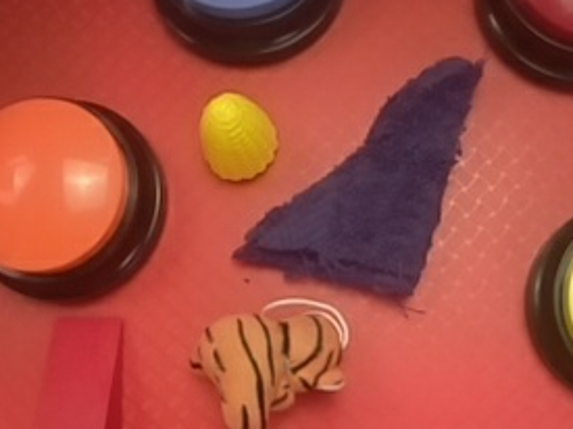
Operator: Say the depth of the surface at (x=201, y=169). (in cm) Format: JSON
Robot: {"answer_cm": 31.2}
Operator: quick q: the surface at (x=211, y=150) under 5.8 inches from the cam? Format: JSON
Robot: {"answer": false}
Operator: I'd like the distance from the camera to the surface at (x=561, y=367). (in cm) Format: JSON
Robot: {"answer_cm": 26.4}
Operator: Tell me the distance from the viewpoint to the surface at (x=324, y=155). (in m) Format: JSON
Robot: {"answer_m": 0.308}
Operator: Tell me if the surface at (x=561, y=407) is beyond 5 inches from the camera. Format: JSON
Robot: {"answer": true}
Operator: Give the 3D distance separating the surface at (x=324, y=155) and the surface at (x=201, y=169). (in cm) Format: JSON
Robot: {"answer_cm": 5.4}
